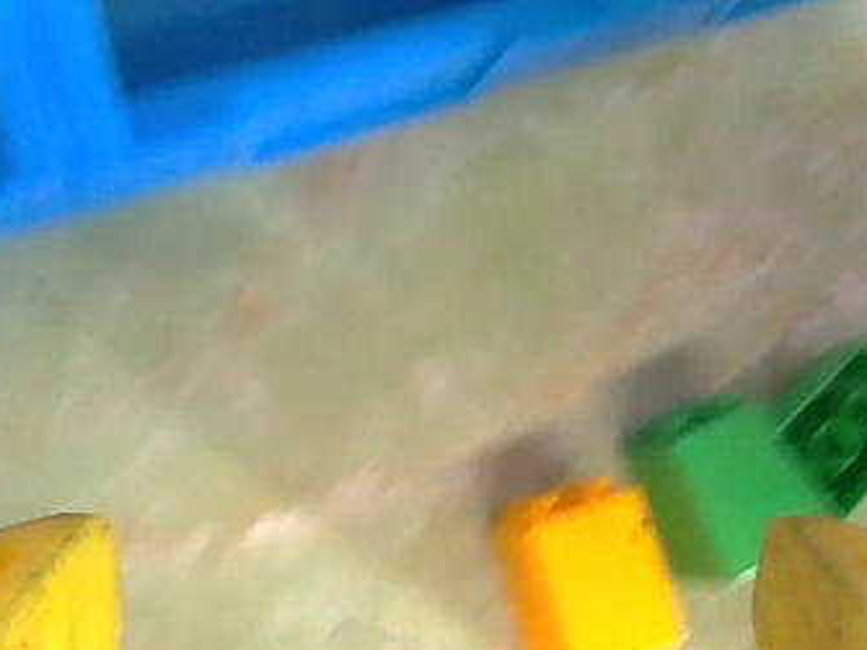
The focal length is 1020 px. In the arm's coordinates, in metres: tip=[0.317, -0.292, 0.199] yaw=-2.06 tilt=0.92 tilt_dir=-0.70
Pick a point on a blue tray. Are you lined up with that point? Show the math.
Blue tray: at (376, 60)
Going straight down, the gripper lands at: (244, 558)
Error right in the picture ≈ 0.017 m
Error up in the picture ≈ 0.115 m
Picture right, in the arm's axes = (cos(yaw), sin(yaw)) = (cos(-2.06), sin(-2.06)) = (-0.470, -0.883)
Picture up, in the arm's axes = (-sin(yaw), cos(yaw)) = (0.883, -0.470)
Move = error right · picture right + error up · picture up = 0.017 · (-0.470, -0.883) + 0.115 · (0.883, -0.470) = (0.094, -0.069) m
New position = tip + move = (0.317, -0.292) + (0.094, -0.069) = (0.411, -0.361) m
Distance to move = √(0.094² + (-0.069)²) = 0.117 m
Lined up (within 0.02 m)? 0.117 ≥ 0.02, so no
